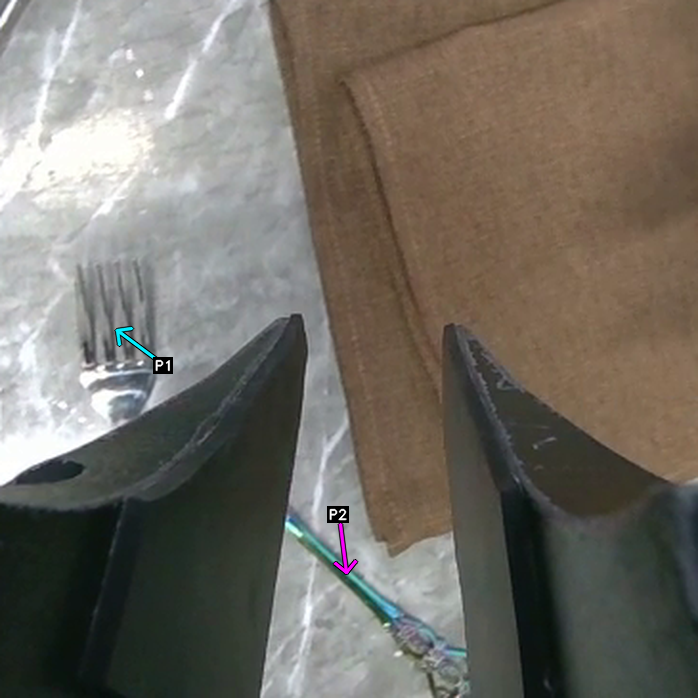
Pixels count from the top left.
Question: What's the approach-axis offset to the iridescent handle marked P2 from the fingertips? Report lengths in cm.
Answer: 1.4 cm.

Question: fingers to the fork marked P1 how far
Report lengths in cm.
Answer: 16.9 cm.

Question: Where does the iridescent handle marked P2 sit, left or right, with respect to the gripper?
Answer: Left.

